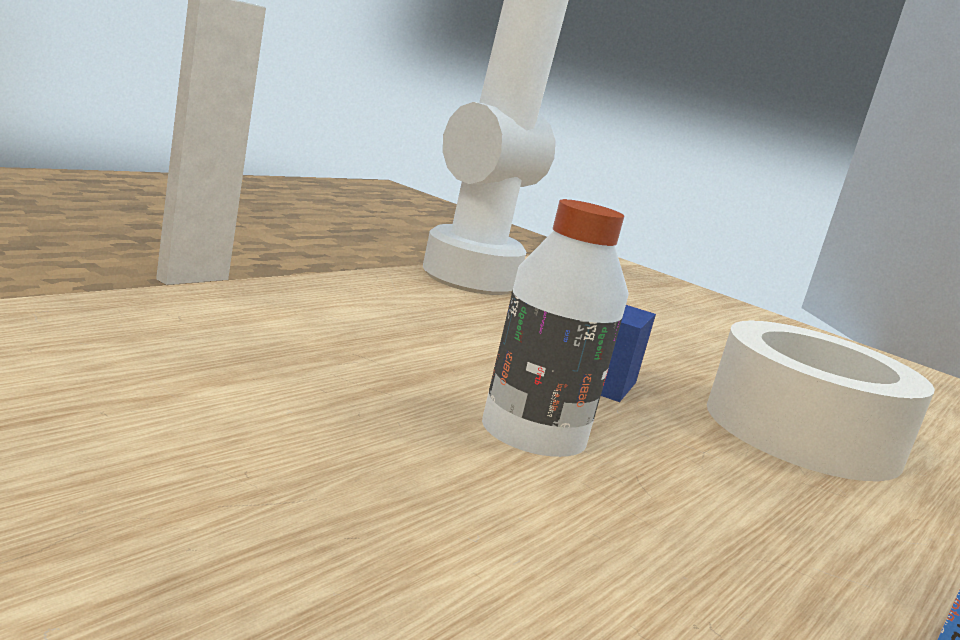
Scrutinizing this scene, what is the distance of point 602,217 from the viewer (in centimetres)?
38.1

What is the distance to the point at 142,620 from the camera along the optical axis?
24.3 centimetres

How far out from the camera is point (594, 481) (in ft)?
1.273

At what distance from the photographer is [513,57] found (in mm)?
606

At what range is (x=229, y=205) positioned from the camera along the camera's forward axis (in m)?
3.344

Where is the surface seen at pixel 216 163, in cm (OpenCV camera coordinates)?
(-96.8, -57.5, 323.3)

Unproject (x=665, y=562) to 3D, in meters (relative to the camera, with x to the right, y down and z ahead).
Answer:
(0.070, 0.092, 0.335)

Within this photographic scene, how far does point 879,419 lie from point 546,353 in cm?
18.7

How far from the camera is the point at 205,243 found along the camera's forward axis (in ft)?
10.889

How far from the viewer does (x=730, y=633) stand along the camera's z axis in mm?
299

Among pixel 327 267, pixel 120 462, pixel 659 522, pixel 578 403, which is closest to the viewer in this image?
pixel 120 462

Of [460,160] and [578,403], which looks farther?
[460,160]

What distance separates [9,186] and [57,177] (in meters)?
0.381

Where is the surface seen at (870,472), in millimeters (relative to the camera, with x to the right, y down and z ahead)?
(203, 79, 458)

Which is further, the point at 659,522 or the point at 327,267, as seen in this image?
the point at 327,267

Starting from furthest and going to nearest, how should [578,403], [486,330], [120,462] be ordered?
[486,330] → [578,403] → [120,462]

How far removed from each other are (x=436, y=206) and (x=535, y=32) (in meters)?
5.441

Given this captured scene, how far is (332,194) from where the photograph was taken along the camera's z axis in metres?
5.603

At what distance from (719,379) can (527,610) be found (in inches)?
10.01

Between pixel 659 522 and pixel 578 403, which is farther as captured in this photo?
pixel 578 403

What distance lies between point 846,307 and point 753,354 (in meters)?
4.903

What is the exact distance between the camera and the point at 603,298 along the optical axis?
0.383 m

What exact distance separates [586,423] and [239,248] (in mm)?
3726
